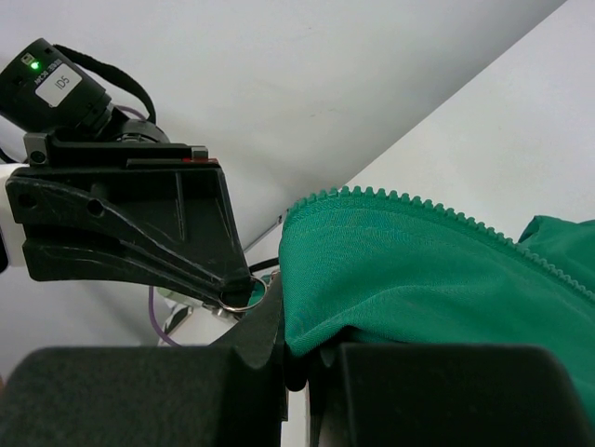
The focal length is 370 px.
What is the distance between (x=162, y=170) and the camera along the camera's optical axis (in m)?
0.181

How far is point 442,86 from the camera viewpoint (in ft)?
2.404

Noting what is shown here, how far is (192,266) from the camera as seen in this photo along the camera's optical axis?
157mm

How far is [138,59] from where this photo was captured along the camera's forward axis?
2.191 ft

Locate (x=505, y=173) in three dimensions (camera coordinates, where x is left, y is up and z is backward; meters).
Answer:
(-0.260, 0.070, -0.470)

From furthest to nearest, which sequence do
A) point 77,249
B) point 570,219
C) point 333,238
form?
point 570,219 → point 77,249 → point 333,238

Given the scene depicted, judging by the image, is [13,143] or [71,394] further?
[13,143]

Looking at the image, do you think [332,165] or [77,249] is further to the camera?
[332,165]

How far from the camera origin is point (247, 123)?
0.769 metres

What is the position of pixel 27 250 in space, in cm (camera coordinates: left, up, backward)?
(13.8, -1.1, -18.0)

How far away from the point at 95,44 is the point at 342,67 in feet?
1.479

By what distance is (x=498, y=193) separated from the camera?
1.513ft

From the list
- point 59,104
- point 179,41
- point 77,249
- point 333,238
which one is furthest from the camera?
point 179,41

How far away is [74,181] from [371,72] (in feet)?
2.146

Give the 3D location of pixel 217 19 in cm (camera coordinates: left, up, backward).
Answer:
(15.3, 36.7, -63.7)

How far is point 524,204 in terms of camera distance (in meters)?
0.424

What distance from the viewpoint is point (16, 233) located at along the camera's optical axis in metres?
0.179

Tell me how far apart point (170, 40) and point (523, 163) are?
0.609 m

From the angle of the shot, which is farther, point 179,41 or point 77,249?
point 179,41

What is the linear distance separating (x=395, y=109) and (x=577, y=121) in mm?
377

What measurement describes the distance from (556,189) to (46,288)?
4.060ft

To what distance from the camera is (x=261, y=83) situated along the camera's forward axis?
0.716 metres

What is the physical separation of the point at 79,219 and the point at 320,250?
14.0 centimetres
